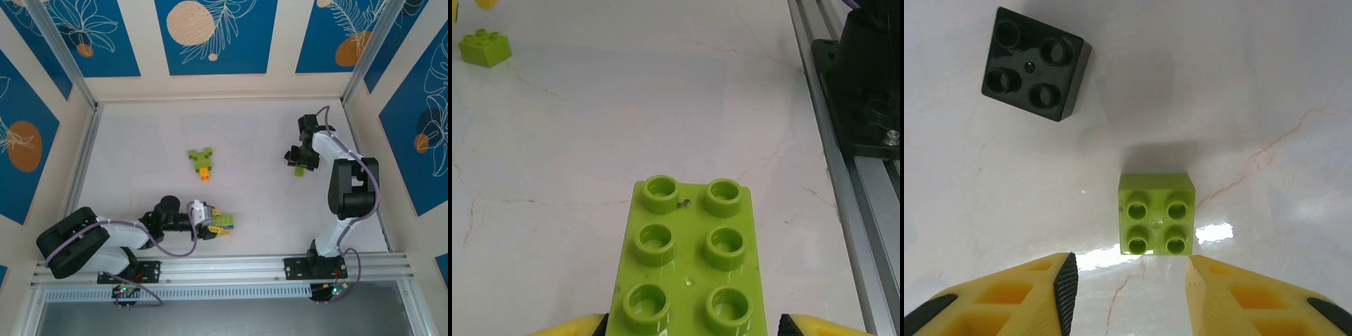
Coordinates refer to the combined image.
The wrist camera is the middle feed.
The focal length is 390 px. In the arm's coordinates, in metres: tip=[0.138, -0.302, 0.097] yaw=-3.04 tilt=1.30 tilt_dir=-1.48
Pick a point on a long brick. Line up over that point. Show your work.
Long brick: pixel (686, 299)
Going straight down, the gripper lands at: (697, 334)
Error right in the image ≈ -0.003 m
Error up in the image ≈ 0.000 m
Image right, in the arm's axes = (cos(yaw), sin(yaw)) = (cos(-3.04), sin(-3.04)) = (-0.995, -0.101)
Image up, in the arm's axes = (-sin(yaw), cos(yaw)) = (0.101, -0.995)
Move = error right × image right + error up × image up = -0.003 × (-0.995, -0.101) + 0.000 × (0.101, -0.995) = (0.003, 0.000) m
Goal = tip + move = (0.138, -0.302) + (0.003, 0.000) = (0.141, -0.302) m
Distance to move = √(0.003² + 0.000²) = 0.003 m
Lined up to begin with (within 0.02 m)? 0.003 < 0.02, so yes
